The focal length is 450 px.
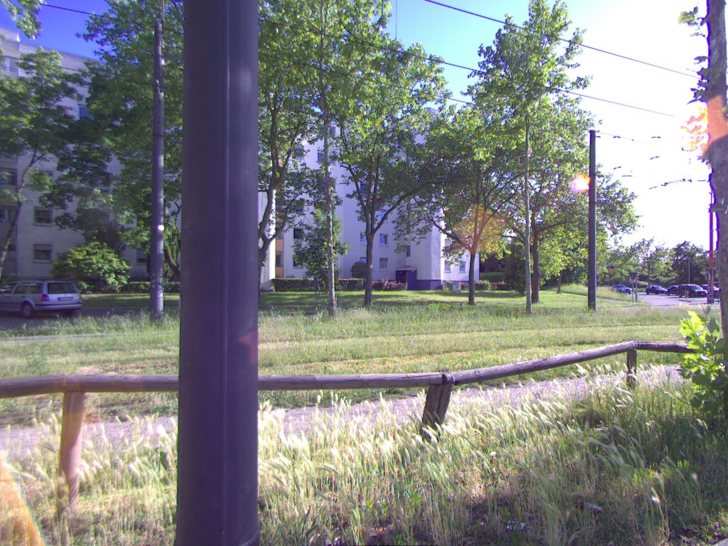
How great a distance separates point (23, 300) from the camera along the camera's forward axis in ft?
60.5

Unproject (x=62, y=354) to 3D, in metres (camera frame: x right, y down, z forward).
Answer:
(-5.23, 1.37, 8.20)

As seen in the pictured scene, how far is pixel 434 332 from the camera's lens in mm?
10940

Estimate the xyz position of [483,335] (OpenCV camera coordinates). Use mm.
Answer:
(2717, 1367, 9972)

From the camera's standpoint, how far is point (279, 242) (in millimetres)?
46592

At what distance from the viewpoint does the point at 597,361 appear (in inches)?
289

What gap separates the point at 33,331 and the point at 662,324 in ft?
60.6

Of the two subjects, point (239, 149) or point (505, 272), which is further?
point (505, 272)

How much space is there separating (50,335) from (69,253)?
1134 inches

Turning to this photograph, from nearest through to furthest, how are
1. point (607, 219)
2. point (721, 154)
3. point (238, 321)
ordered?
1. point (721, 154)
2. point (238, 321)
3. point (607, 219)

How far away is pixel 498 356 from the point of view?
782 centimetres

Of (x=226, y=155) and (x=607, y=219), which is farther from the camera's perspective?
(x=607, y=219)

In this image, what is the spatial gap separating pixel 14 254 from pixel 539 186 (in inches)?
1555

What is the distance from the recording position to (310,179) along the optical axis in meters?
24.7

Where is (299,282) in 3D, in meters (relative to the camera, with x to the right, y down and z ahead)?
(-5.96, 0.83, 42.28)

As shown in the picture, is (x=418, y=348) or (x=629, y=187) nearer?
(x=418, y=348)

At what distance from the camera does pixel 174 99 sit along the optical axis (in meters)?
1.89

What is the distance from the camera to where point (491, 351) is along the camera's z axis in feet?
27.2

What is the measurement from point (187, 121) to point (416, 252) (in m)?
50.8

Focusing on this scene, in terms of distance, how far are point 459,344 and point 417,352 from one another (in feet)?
4.45

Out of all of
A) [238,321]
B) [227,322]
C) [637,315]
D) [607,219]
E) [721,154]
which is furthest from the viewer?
[607,219]

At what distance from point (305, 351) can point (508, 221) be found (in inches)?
1235

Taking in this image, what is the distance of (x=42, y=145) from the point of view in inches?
1186
